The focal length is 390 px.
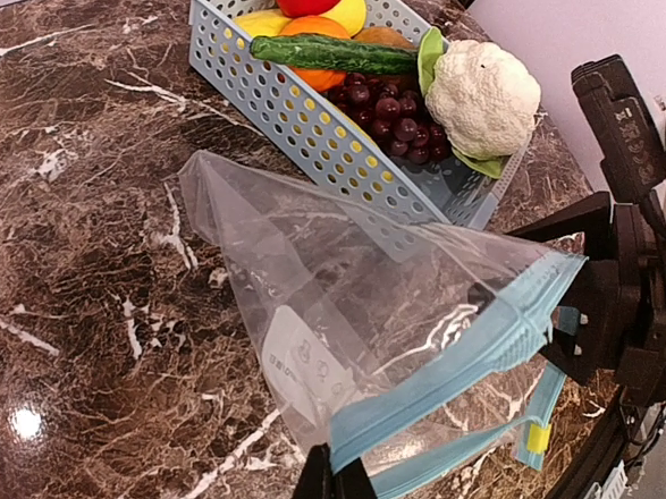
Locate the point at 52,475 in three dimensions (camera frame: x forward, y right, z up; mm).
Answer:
(167, -172, -139)

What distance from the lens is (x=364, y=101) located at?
313 millimetres

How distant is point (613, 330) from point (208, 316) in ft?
0.764

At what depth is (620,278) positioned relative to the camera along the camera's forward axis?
0.131 meters

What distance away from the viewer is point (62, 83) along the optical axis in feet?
0.854

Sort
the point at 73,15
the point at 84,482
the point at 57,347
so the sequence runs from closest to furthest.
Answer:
1. the point at 84,482
2. the point at 57,347
3. the point at 73,15

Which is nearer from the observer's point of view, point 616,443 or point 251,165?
point 251,165

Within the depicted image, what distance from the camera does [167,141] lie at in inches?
11.13

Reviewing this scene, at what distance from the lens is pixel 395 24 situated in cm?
37.2

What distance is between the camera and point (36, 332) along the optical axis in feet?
0.643

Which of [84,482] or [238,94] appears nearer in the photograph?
[84,482]

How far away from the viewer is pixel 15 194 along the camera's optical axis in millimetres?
217

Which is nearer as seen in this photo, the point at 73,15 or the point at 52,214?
the point at 52,214

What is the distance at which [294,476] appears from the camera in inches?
9.04

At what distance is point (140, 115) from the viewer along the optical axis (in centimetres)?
28.1

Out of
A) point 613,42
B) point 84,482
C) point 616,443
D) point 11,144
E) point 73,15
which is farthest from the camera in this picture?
point 613,42

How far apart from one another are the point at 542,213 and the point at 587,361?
355 mm

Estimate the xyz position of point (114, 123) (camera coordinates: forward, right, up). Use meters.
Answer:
(0.269, -0.176, 0.103)

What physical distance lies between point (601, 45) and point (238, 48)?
631 mm

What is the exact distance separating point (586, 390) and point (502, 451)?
0.542 ft

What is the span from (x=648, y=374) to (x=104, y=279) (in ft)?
1.012

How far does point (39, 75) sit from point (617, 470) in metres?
0.778

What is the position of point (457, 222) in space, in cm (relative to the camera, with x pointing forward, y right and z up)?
(28.9, 9.6, 2.1)
